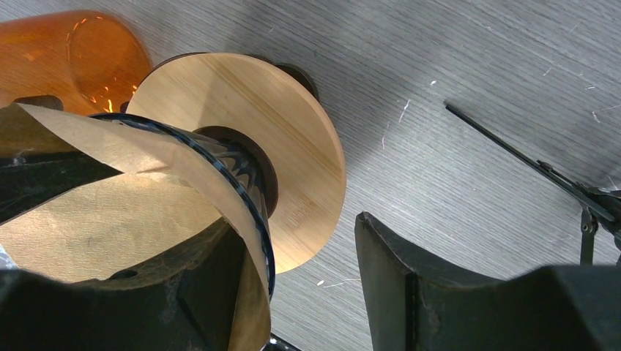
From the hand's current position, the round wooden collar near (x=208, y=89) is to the left.
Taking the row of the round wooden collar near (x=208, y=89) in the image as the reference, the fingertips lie below it.
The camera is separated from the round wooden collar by 14.2 cm.
